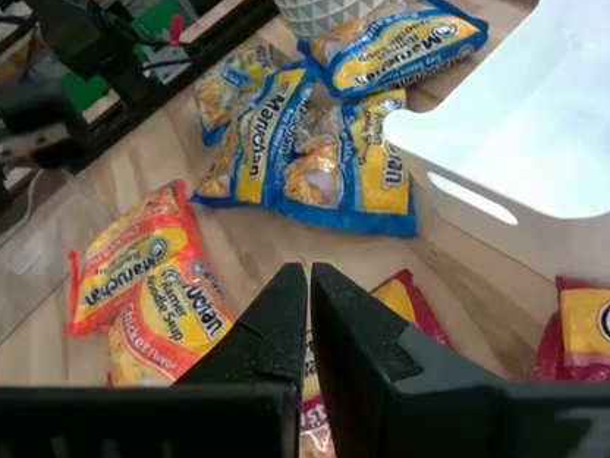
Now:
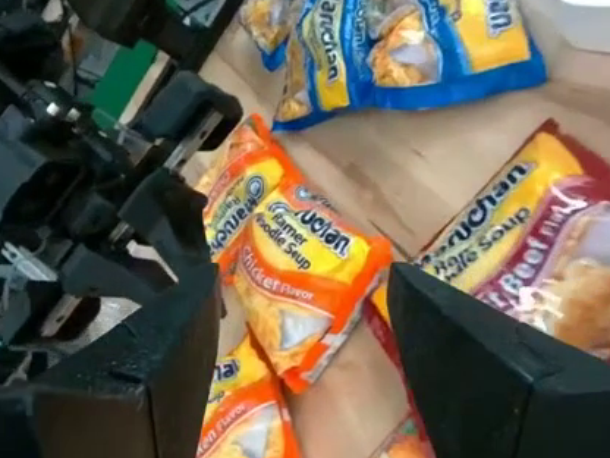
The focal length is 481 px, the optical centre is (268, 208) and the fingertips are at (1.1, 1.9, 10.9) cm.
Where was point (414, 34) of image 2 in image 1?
[327, 163]
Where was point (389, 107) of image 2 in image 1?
[290, 217]
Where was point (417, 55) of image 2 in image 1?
[324, 181]
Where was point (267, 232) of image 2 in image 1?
[153, 296]
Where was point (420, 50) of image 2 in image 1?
[327, 178]
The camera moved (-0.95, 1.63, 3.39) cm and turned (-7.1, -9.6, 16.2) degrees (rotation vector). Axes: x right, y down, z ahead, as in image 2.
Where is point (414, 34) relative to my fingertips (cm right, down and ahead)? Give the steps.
Same point in image 1: (327, 163)
Lens distortion: small
Corrected for the turn = (327, 163) rotated by (7.1, 9.6, -16.2) degrees = (388, 73)
Disparity in y = 73 - 34 = 39 px
Pixels from centre = 73 - 208 = -135 px
Depth = (focal length × move down - pixels from centre × move ahead) / disparity = (481 × 1.63 - (-135) × 3.39) / 39 = (784.03 - (-457.65)) / 39 = 1241.68 / 39 = 31.8 cm
Right of the camera = (x - centre x) × depth / focal length = (414 - 268) × 31.8 / 481 = 9.7 cm
Down from the camera = (y - centre y) × depth / focal length = (34 - 208) × 31.8 / 481 = -11.5 cm
From the fingertips = (right, down, depth) - fingertips = (9.7, -11.5, 31.8) - (1.1, 1.9, 10.9) = (8.6, -13.4, 20.9) cm
Between the fingers? no
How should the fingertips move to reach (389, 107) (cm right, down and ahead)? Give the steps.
Same point in image 1: (290, 217)
Lens distortion: small
Corrected for the turn = (290, 217) rotated by (7.1, 9.6, -16.2) degrees = (365, 139)
Disparity in y = 139 - 107 = 32 px
Pixels from centre = 139 - 208 = -69 px
Depth = (focal length × move down - pixels from centre × move ahead) / disparity = (481 × 1.63 - (-69) × 3.39) / 32 = (784.03 - (-233.91)) / 32 = 1017.94 / 32 = 31.8 cm
Right of the camera = (x - centre x) × depth / focal length = (389 - 268) × 31.8 / 481 = 8.0 cm
Down from the camera = (y - centre y) × depth / focal length = (107 - 208) × 31.8 / 481 = -6.7 cm
From the fingertips = (right, down, depth) - fingertips = (8.0, -6.7, 31.8) - (1.1, 1.9, 10.9) = (6.9, -8.6, 20.9) cm
Between the fingers? no
